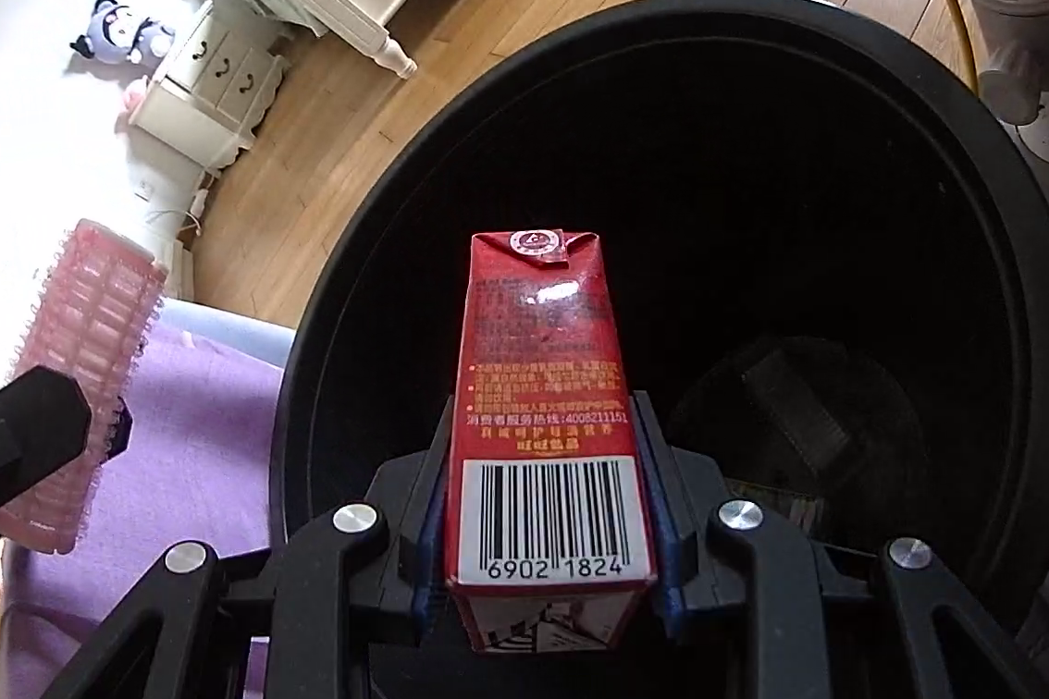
Input: Of the dark round container and the red carton, which has the smaller depth?
Output: The red carton is nearer the lens.
Input: Ignore everything else; how wide is the red carton?
Output: Best guess: 1.2 inches.
